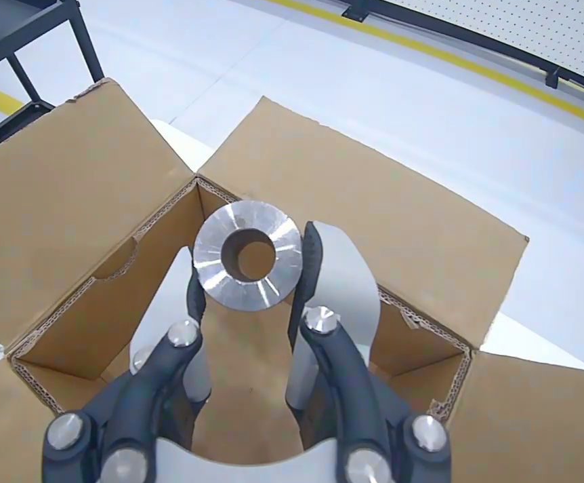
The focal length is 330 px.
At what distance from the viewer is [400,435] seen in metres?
0.072

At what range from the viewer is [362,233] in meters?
0.311

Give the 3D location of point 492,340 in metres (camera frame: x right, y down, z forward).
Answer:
(0.265, 0.134, 0.454)

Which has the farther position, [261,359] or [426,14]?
[426,14]

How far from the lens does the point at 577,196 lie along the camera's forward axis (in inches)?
57.67

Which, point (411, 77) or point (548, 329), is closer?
point (548, 329)

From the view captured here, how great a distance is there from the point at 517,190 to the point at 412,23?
1220 millimetres

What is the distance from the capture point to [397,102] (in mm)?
1641

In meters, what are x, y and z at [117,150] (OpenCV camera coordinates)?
(-0.162, -0.081, 0.287)

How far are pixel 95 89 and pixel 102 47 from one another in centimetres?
185.0

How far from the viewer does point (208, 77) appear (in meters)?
1.597

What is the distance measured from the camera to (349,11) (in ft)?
6.559

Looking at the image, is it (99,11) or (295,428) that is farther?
(99,11)

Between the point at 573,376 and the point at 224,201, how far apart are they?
304 millimetres

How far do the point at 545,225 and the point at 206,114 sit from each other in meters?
1.512

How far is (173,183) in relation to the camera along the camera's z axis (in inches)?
12.59

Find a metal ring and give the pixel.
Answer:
(244, 294)

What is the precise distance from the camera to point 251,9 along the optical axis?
76.61 inches
